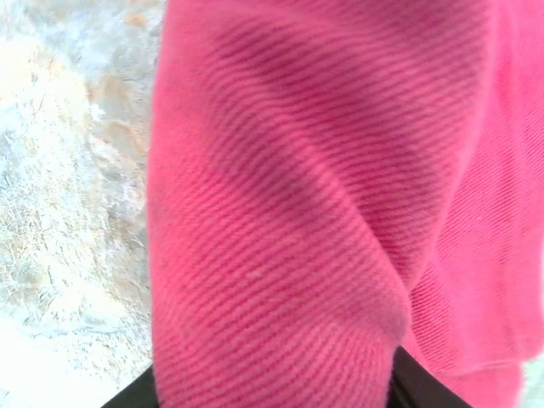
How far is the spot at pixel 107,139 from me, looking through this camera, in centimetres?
12.6
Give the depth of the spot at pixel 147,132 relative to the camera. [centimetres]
13.0
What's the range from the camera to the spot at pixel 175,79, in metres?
0.078
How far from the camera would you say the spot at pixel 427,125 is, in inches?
2.6
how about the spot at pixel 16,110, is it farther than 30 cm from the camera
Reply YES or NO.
NO.
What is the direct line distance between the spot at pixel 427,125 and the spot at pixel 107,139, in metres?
0.112
